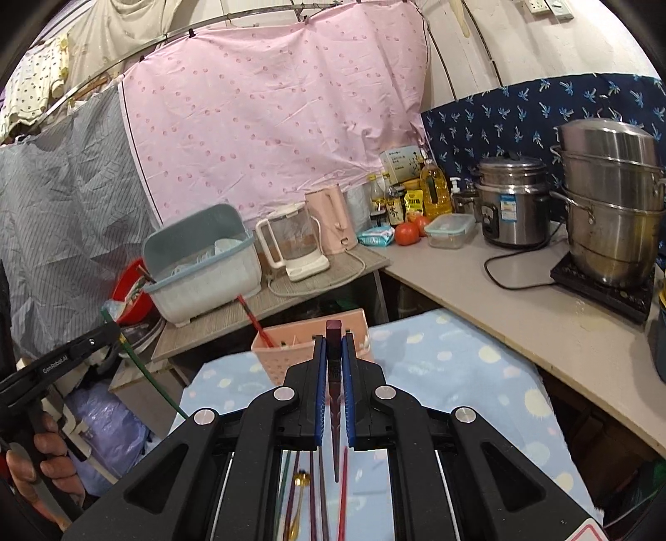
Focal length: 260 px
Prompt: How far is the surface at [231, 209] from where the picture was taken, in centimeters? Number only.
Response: 79.5

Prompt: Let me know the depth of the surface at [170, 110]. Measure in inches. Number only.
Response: 26.6

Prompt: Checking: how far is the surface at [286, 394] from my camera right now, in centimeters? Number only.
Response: 7.4

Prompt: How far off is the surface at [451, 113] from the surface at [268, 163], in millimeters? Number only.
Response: 810

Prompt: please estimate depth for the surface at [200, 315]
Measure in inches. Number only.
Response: 30.7

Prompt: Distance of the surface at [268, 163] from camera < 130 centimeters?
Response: yes

